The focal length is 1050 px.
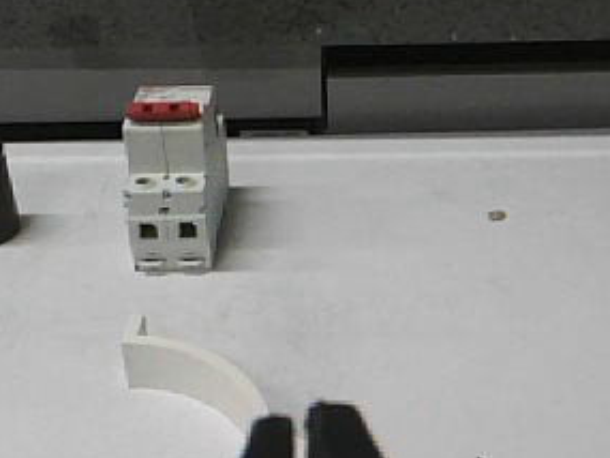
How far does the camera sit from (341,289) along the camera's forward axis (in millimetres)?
453

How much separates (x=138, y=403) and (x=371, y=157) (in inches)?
8.48

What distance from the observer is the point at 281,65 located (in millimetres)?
564

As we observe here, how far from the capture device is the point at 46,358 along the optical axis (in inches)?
16.68

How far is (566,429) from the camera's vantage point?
0.373 metres

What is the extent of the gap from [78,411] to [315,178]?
0.641ft

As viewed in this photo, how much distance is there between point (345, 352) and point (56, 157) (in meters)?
0.238

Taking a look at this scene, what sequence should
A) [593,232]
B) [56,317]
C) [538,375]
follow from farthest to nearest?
[593,232] > [56,317] > [538,375]

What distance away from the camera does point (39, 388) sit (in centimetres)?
40.7

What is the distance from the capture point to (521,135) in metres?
0.569

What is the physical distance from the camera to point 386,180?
535 millimetres

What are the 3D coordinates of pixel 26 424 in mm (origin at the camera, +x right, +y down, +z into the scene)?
(-102, 72, 390)

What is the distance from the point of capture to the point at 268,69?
0.566 meters

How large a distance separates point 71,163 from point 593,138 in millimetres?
281

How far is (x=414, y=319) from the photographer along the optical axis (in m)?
0.433

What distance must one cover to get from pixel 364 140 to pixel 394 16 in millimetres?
78

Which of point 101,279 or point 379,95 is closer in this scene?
point 101,279

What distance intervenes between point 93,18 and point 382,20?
147mm

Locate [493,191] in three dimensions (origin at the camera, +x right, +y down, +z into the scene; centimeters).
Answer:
(9.3, -1.9, 52.0)

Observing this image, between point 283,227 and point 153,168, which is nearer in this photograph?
point 153,168

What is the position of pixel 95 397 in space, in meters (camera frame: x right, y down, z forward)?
(-0.080, 0.064, 0.401)

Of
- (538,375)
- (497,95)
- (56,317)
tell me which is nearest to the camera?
(538,375)
